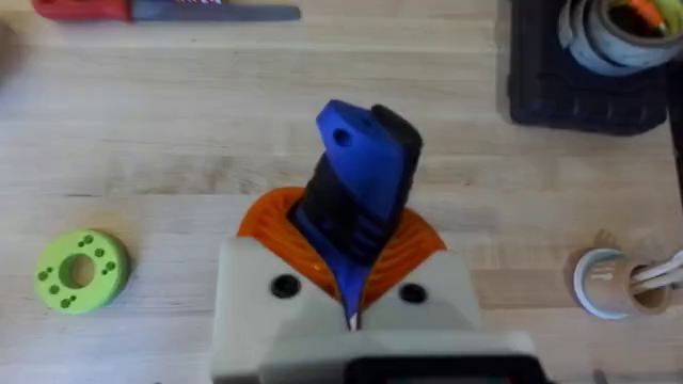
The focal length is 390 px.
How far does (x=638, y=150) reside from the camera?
1.670 feet

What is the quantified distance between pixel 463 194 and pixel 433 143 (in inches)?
2.89

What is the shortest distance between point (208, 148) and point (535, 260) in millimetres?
417

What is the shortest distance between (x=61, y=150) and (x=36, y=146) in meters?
0.028

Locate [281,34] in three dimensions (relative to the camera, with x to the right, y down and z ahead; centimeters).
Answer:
(-8.2, -19.2, 49.3)

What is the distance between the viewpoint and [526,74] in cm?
45.4

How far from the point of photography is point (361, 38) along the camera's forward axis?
1.642 feet

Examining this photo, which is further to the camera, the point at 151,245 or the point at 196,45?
the point at 196,45

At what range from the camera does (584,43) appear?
16.95 inches

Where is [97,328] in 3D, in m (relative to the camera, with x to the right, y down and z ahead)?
(-0.271, 0.155, 0.426)

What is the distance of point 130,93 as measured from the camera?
46.8 cm

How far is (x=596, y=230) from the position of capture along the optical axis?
19.20 inches

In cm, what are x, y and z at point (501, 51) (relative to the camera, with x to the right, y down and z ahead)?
(20.4, -17.8, 51.3)

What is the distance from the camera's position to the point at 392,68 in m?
0.498

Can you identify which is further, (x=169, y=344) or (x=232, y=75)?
(x=232, y=75)

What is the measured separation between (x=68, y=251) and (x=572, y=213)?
587 millimetres

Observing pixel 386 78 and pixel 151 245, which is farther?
pixel 386 78

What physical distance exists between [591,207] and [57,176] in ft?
2.115

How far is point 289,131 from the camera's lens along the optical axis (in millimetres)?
476

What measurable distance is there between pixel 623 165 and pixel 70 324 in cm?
68.7

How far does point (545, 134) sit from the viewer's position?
50.2 cm
